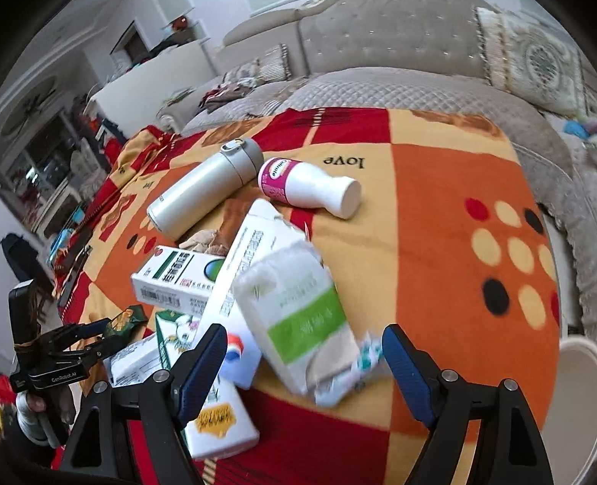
Of pixel <385, 136> and pixel <340, 215>, the one with the larger depth is pixel <385, 136>.
The distance between the lens and pixel <419, 315> is 15.0 cm.
The camera is separated from pixel <281, 82> by 131.1 cm.
Depth-wise, of pixel <218, 112> and pixel <284, 438>, the nearer is pixel <284, 438>.
From the lens, pixel <217, 102> is about 121.4 cm away.
As the crow flies, pixel <419, 315> to pixel <217, 102> is 152.9 cm.
